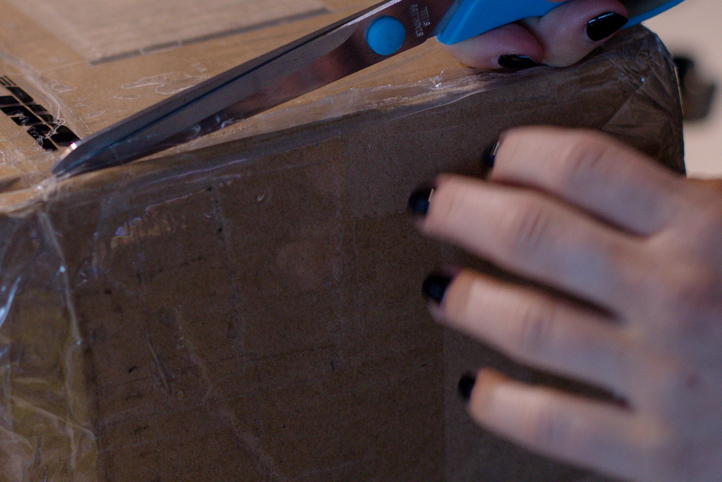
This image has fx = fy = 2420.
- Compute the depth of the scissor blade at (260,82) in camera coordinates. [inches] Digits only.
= 26.2
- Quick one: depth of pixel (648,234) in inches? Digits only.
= 25.8
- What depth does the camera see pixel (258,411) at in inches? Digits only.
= 26.5
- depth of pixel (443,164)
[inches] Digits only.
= 26.6
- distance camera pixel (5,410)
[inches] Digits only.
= 25.6
